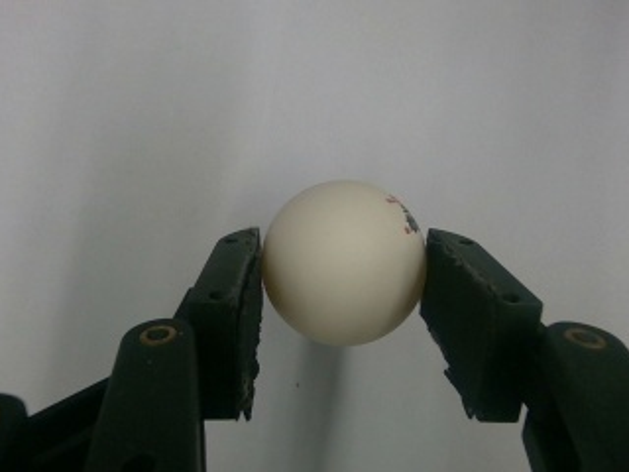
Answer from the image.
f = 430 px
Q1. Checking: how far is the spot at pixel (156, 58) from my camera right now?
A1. about 17.3 centimeters

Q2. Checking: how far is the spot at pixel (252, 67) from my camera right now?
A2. about 17.1 centimeters

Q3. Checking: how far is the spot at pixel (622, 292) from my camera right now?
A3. about 15.6 centimeters

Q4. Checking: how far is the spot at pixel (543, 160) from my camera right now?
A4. about 16.4 centimeters

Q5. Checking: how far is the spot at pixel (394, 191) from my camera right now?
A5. about 16.3 centimeters

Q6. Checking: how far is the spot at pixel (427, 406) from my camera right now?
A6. about 15.2 centimeters

